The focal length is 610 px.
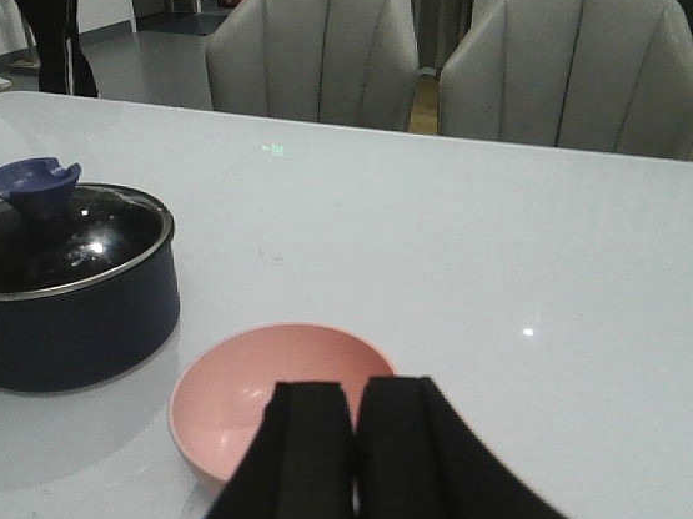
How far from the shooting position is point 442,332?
0.502m

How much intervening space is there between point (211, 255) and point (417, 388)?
51.2 centimetres

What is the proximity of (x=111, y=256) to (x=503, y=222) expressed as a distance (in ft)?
1.355

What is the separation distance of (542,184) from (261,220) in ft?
1.134

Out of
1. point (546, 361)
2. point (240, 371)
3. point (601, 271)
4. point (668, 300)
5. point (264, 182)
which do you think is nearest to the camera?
point (240, 371)

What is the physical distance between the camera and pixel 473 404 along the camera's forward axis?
1.419 ft

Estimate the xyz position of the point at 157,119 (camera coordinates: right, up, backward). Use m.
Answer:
(-0.291, 0.217, -0.950)

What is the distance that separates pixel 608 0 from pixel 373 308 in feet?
3.149

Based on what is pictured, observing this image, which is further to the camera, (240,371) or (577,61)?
(577,61)

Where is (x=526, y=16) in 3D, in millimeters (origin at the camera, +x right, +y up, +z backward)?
(350, 474, -1211)

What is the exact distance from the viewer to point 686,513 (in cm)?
36.0

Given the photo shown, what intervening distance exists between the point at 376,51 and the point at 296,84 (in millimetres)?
217

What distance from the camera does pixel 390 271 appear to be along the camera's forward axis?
1.908ft

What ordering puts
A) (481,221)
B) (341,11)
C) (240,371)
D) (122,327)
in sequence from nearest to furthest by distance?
(240,371)
(122,327)
(481,221)
(341,11)

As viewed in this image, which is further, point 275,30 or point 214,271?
point 275,30

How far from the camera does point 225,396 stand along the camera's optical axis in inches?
15.32

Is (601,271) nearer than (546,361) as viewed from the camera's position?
No

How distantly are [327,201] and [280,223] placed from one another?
0.249ft

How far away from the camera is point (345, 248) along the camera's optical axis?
617 millimetres

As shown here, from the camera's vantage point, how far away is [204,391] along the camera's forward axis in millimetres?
377

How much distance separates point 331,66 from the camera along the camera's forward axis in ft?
4.571

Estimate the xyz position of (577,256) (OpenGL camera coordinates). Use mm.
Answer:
(226, 3, -606)

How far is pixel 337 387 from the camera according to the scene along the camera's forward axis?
0.365 ft
